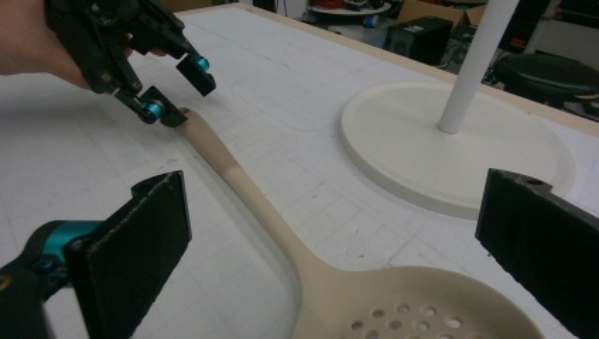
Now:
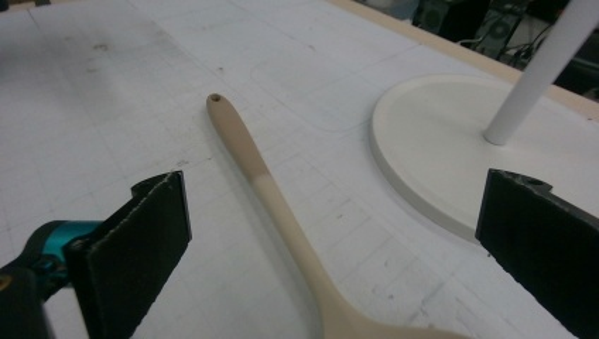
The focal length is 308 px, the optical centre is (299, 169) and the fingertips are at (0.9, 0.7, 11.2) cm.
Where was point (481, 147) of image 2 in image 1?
[436, 136]
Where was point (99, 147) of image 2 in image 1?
[93, 152]
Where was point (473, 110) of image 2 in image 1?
[428, 108]
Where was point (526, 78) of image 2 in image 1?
[461, 78]
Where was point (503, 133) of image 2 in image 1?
[454, 124]
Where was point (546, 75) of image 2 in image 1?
[476, 73]
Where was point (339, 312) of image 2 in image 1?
[315, 268]
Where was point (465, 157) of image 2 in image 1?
[424, 144]
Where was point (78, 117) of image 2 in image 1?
[72, 129]
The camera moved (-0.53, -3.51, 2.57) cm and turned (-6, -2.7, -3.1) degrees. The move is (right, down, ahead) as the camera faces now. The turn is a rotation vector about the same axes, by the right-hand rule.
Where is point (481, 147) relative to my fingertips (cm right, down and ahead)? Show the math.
In image 1: (436, 136)
Lens distortion: small
With the camera's turn undone = (436, 136) rotated by (6, 2.7, 3.1) degrees = (459, 110)
Shift in y = 110 - 147 = -37 px
Pixels from centre = 110 - 169 = -59 px
Depth = (focal length × move down - pixels from centre × move ahead) / shift = (308 × (-3.51) - (-59) × 2.57) / (-37) = (-1081.08 - (-151.63)) / (-37) = -929.45 / (-37) = 25.1 cm
Right of the camera = (x - centre x) × depth / focal length = (481 - 299) × 25.1 / 308 = 14.8 cm
Down from the camera = (y - centre y) × depth / focal length = (147 - 169) × 25.1 / 308 = -1.8 cm
Offset = (right, down, depth) - fingertips = (14.8, -1.8, 25.1) - (0.9, 0.7, 11.2) = (13.9, -2.5, 13.9) cm
Between the fingers? no
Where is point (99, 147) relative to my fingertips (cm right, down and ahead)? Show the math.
In image 1: (93, 152)
Lens distortion: small
With the camera's turn undone = (93, 152) rotated by (6, 2.7, 3.1) degrees = (113, 110)
Shift in y = 110 - 147 = -37 px
Pixels from centre = 110 - 169 = -59 px
Depth = (focal length × move down - pixels from centre × move ahead) / shift = (308 × (-3.51) - (-59) × 2.57) / (-37) = (-1081.08 - (-151.63)) / (-37) = -929.45 / (-37) = 25.1 cm
Right of the camera = (x - centre x) × depth / focal length = (99 - 299) × 25.1 / 308 = -16.3 cm
Down from the camera = (y - centre y) × depth / focal length = (147 - 169) × 25.1 / 308 = -1.8 cm
Offset = (right, down, depth) - fingertips = (-16.3, -1.8, 25.1) - (0.9, 0.7, 11.2) = (-17.2, -2.5, 13.9) cm
Between the fingers? no
